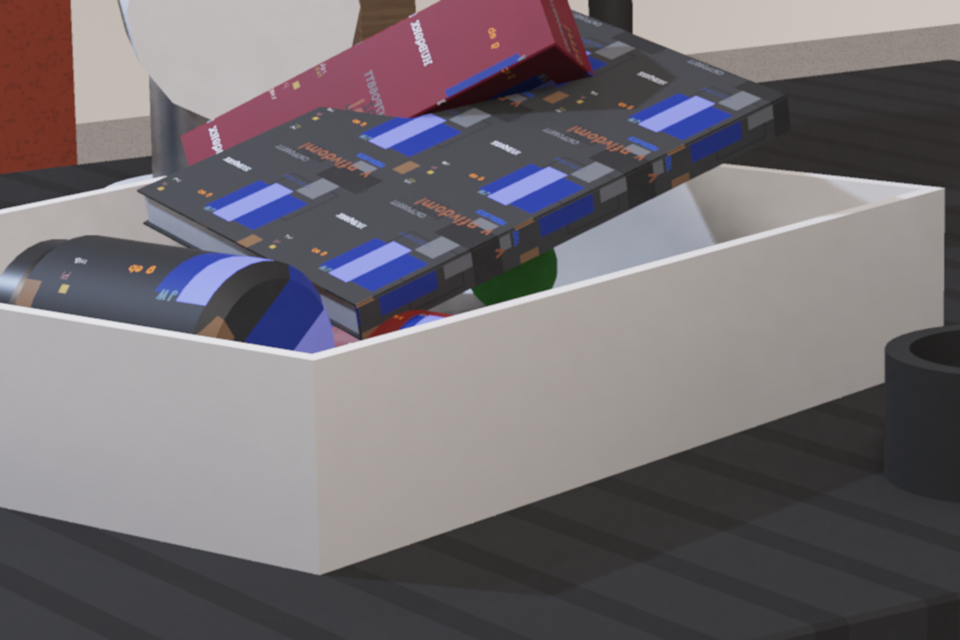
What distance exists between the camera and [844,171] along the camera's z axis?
2.02 meters

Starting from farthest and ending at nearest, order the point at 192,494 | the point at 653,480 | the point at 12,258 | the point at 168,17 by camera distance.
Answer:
the point at 168,17 → the point at 12,258 → the point at 653,480 → the point at 192,494

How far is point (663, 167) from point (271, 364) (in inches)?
10.71

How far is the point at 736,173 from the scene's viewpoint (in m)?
1.58

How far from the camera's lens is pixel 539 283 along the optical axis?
1542 mm

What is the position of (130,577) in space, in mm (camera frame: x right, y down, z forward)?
(-119, 88, 1239)

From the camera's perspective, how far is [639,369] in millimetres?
1370

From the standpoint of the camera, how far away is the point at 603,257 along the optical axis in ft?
5.38

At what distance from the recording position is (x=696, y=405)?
1.40 metres

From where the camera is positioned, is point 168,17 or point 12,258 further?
point 168,17

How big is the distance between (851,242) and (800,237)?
0.04 metres

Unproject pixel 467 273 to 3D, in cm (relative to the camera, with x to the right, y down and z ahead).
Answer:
(-0.5, -1.8, 140.5)

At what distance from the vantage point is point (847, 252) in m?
1.47

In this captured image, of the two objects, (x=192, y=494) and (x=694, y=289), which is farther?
(x=694, y=289)

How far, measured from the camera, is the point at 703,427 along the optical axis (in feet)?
4.62

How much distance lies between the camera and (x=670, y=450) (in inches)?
54.81

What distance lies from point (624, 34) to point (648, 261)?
0.389ft

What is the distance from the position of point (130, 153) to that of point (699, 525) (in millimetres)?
4736

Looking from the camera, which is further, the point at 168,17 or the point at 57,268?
the point at 168,17

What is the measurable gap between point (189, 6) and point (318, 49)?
6.4cm

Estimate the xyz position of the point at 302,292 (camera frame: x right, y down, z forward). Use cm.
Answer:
(-6.6, -1.0, 135.3)

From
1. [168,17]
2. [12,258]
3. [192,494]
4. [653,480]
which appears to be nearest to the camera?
[192,494]

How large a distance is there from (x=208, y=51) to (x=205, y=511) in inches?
19.14
